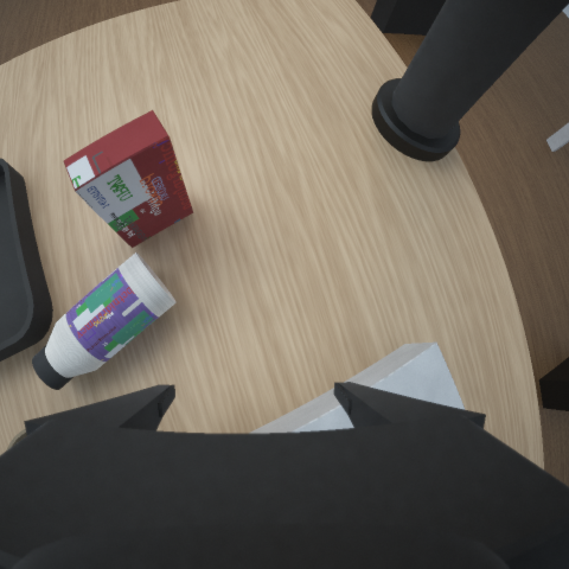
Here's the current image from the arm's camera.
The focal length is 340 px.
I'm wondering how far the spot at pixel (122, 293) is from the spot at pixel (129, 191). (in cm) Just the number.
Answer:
6.2
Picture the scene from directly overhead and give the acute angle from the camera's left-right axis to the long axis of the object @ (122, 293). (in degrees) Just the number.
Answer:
41
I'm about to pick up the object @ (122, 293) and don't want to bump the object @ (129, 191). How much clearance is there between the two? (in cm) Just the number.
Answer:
1.5
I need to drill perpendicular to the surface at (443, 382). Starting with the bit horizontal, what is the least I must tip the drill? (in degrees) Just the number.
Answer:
90
